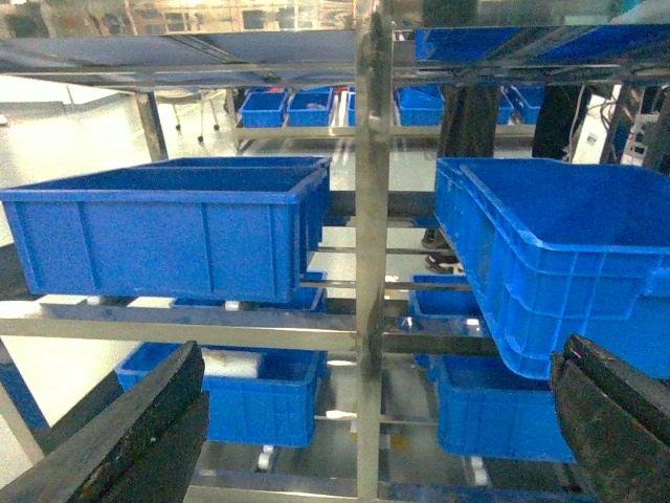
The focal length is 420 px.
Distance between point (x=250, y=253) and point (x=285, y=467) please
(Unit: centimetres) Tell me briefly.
Around 75.1 cm, point to point.
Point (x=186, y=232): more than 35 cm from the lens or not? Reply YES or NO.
YES
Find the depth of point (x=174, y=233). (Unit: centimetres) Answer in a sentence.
That's 62.1 cm.
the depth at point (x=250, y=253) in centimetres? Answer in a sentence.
I'd say 62.2 cm.
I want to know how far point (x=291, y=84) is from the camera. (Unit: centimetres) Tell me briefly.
About 98.6 cm from the camera.
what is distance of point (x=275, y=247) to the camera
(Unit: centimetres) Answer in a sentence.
The depth is 61.8 cm.
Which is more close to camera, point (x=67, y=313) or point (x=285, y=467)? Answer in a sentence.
That would be point (x=67, y=313).
